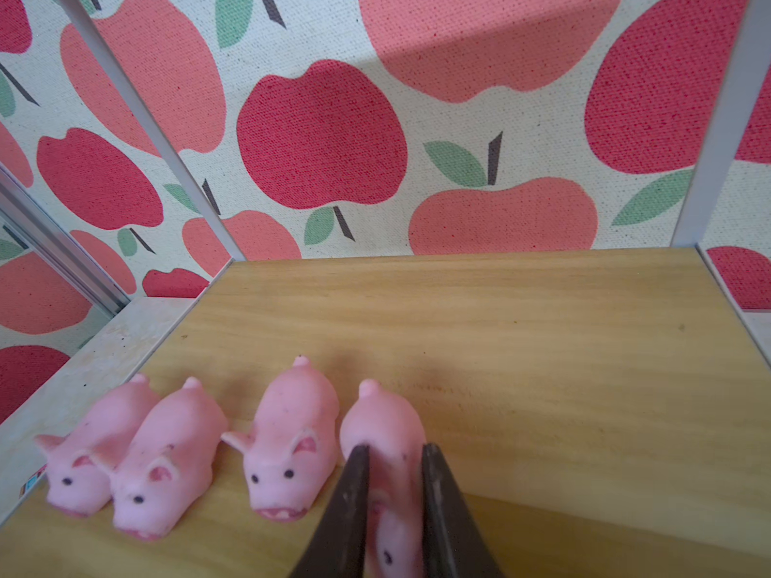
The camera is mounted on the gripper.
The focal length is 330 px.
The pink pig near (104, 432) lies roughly twelve centimetres from the fingertips.
